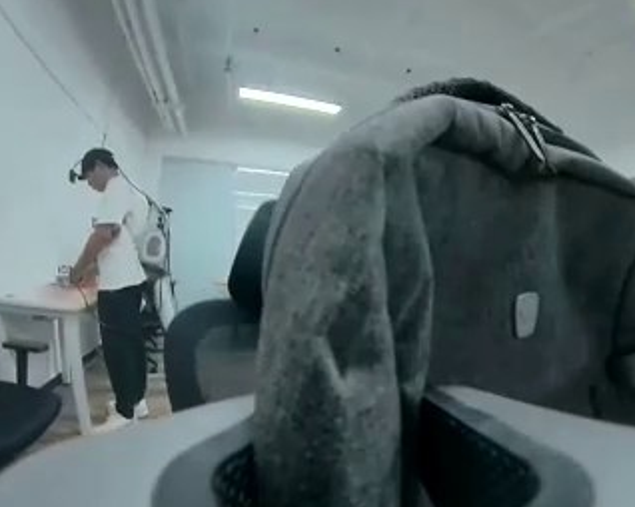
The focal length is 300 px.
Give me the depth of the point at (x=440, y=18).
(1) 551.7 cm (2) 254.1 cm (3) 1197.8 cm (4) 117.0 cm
(2)

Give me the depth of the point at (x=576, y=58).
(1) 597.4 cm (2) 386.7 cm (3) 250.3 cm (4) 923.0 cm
(3)

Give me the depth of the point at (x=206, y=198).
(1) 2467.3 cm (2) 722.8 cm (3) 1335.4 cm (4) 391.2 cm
(4)

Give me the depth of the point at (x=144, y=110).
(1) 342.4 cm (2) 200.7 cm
(1)

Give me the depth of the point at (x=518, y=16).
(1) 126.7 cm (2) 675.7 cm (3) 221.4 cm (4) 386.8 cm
(3)

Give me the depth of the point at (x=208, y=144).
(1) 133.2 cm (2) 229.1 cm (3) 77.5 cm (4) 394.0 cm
(4)

